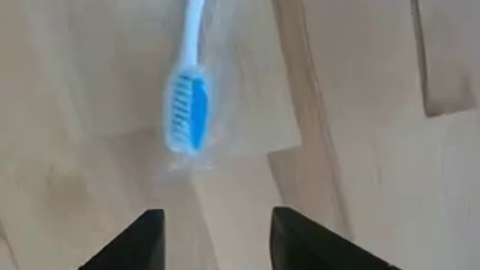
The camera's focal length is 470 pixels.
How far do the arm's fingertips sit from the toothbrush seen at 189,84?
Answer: Close to 74 mm.
